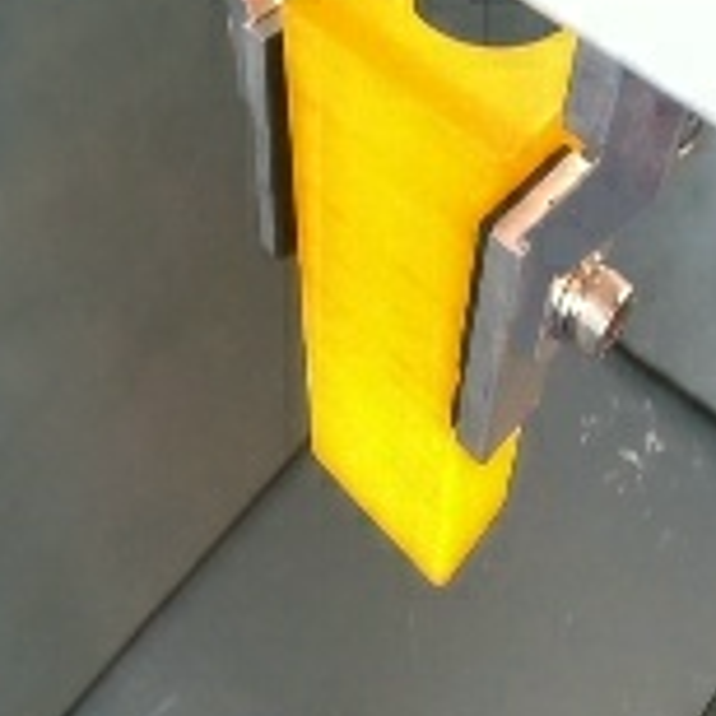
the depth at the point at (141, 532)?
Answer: That's 32.8 cm.
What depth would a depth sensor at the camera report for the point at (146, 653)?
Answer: 32.9 cm, roughly.
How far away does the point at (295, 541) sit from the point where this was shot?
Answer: Its depth is about 35.8 cm.
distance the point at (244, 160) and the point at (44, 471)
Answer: Looks like 14.5 cm.
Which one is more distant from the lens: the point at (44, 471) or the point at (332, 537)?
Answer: My answer is the point at (332, 537).
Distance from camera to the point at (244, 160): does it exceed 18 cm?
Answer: Yes
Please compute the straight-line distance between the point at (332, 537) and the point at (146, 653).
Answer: Looks like 9.8 cm.
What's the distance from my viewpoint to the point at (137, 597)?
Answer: It's roughly 32.6 cm from the lens.
